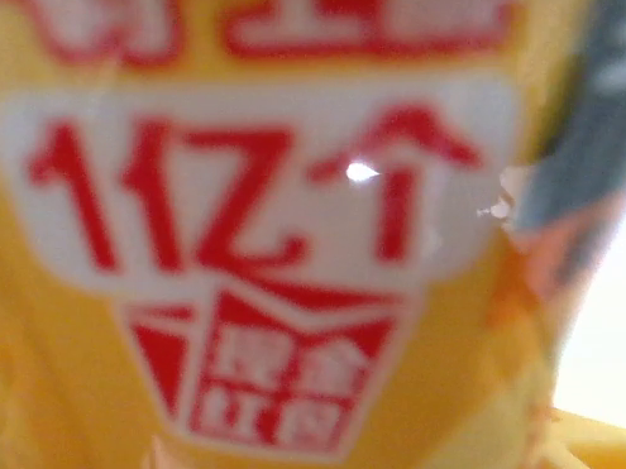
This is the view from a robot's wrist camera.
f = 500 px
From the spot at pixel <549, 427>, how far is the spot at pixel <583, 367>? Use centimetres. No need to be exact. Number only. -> 7
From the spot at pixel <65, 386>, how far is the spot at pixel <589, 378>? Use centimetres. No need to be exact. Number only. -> 14
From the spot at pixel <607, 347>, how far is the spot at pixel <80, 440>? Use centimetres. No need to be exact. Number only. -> 13
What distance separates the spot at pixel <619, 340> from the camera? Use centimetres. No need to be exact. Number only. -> 14
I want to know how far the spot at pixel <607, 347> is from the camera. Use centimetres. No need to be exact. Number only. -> 14
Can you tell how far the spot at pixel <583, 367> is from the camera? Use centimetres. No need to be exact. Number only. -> 14
